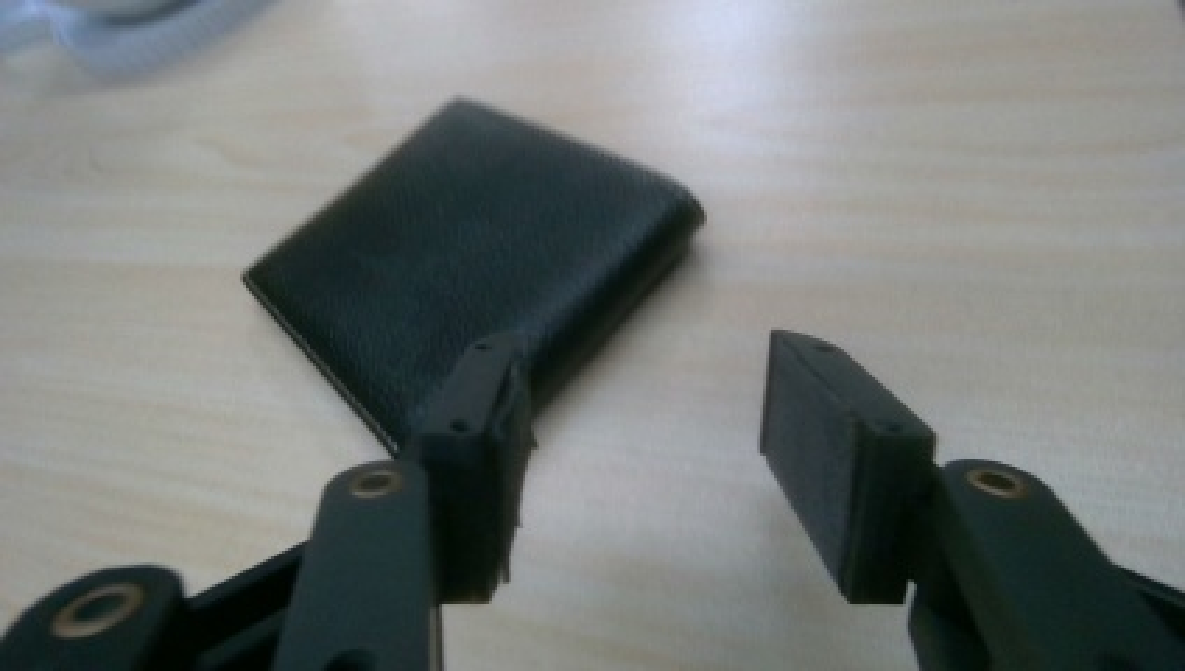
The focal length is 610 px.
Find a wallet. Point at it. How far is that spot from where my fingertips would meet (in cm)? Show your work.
Where the fingertips would meet: at (639, 370), depth ≈ 11.2 cm
Wallet: at (504, 230), depth ≈ 17.4 cm
Forward = object depth - fingertip depth = 17.4 - 11.2 = 6.2 cm
Right of the fingertips ≈ -3.4 cm
Down from the fingertips ≈ -3.6 cm
Distance = √(forward² + right² + down²) = √(6.2² + (-3.4)² + (-3.6)²) = 7.9 cm
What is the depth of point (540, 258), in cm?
16.5
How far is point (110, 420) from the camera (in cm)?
19.9
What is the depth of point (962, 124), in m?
0.166
